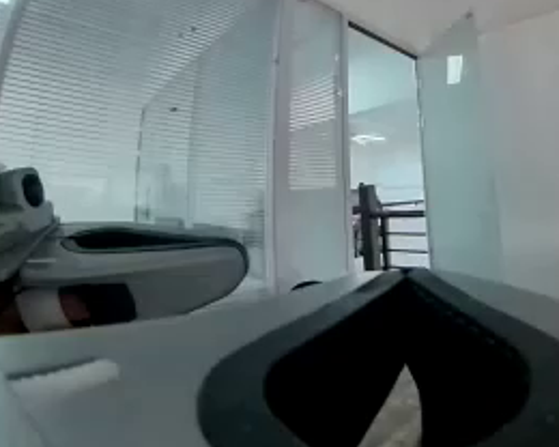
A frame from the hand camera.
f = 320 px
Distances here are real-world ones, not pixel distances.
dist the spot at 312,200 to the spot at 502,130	1.51 m.
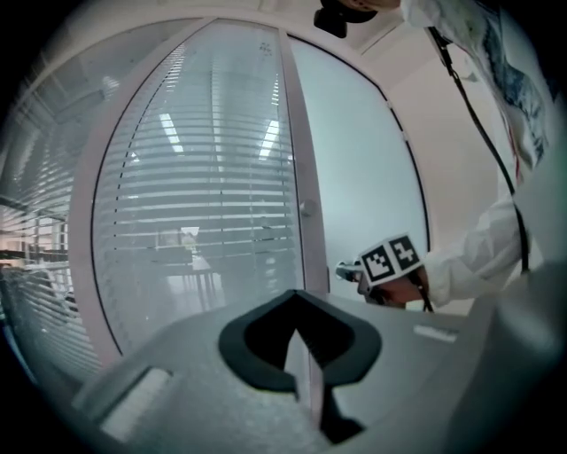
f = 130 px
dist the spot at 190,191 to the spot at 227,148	0.10 m.
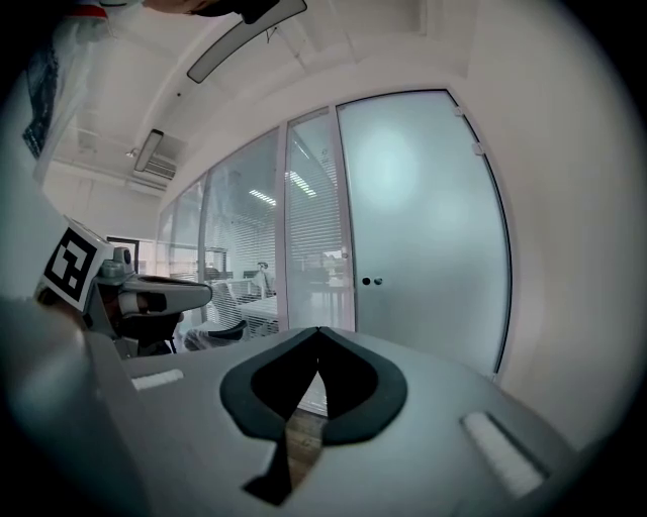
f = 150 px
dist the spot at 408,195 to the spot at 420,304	0.55 m.
